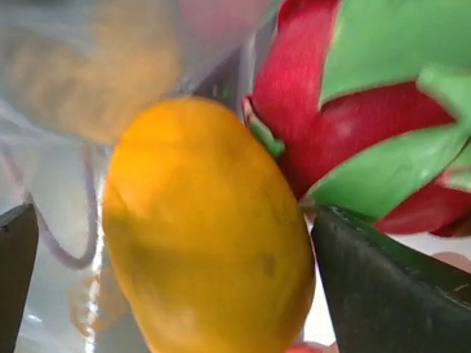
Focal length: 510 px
Looking down the gripper's axis, the fingertips are behind the dragon fruit near (405, 89) by 1.0 centimetres.
The lateral offset of the yellow-orange mango near (205, 244) from the gripper fingertips is 0.9 centimetres right.
Relative to my fingers, the dragon fruit near (405, 89) is on my right.
